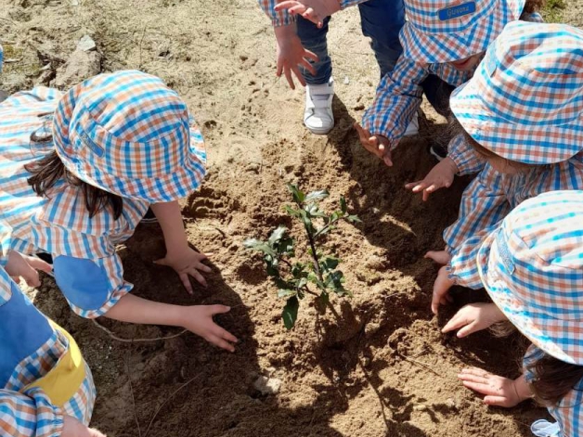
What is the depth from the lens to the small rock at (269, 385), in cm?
252.3
